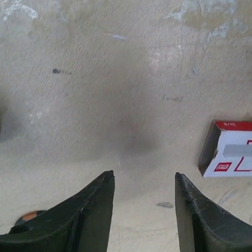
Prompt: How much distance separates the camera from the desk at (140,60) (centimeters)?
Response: About 13.3 centimeters from the camera.

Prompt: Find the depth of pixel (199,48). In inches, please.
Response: Depth: 5.2 inches.

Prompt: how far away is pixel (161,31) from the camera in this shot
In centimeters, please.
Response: 12.6 centimeters or so.

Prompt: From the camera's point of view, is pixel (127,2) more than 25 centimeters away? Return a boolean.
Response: false

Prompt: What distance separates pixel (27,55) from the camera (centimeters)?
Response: 12.7 centimeters from the camera.

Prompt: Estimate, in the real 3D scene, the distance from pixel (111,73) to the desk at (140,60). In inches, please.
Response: Just about 0.6 inches.

